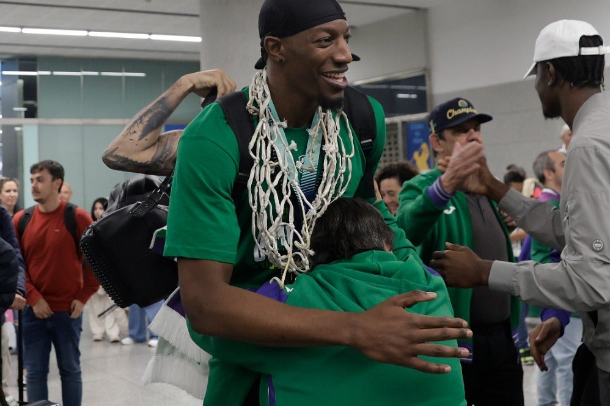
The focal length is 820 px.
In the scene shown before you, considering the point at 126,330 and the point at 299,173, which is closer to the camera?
the point at 299,173

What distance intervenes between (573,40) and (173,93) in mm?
1147

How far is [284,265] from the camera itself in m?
1.63

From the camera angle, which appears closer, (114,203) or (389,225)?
(389,225)

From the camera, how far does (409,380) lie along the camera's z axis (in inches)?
55.8

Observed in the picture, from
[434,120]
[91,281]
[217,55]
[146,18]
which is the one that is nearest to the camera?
[434,120]

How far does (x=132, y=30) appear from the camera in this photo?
14730mm

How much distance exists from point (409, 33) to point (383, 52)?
685mm

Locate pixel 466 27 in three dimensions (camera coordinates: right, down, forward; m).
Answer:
(2.58, -2.80, 12.96)

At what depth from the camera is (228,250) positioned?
1534mm

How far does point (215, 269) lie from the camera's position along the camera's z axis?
1.52 metres

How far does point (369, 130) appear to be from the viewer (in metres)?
1.83

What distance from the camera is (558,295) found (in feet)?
6.78

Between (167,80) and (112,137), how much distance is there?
1739mm

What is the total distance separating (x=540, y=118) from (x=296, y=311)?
36.0 ft

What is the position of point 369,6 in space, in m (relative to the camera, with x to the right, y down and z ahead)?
(1.06, -3.22, 13.40)

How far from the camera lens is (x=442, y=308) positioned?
151 centimetres

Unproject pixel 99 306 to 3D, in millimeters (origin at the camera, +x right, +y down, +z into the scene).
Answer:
(-2649, 1346, 10786)

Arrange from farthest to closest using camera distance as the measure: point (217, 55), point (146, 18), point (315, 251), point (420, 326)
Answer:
point (146, 18) > point (217, 55) > point (315, 251) > point (420, 326)

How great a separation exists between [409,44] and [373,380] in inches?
513

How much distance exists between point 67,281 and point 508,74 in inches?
331

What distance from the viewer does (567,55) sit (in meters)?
2.36

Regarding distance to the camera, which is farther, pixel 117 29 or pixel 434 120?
pixel 117 29
